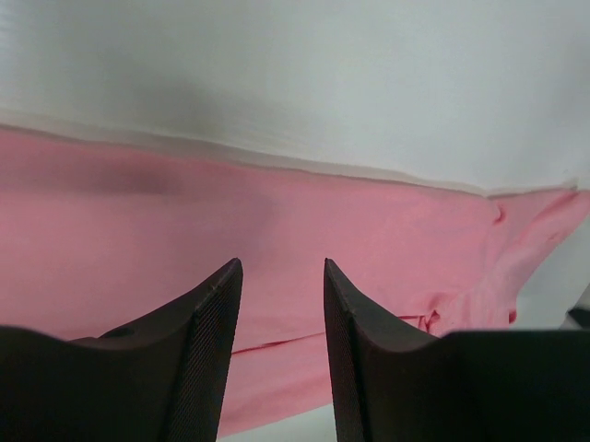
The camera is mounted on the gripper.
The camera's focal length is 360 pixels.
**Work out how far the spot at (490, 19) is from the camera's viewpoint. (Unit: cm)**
Roughly 23.0cm.

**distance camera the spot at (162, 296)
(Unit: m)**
That's 0.197m.

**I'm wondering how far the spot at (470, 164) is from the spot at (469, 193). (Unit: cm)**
Approximately 2.9cm.

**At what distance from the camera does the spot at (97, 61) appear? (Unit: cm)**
I'd say 13.5cm.

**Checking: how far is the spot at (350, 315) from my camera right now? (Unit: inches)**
Close to 3.5in.

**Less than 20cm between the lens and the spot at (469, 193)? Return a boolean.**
False

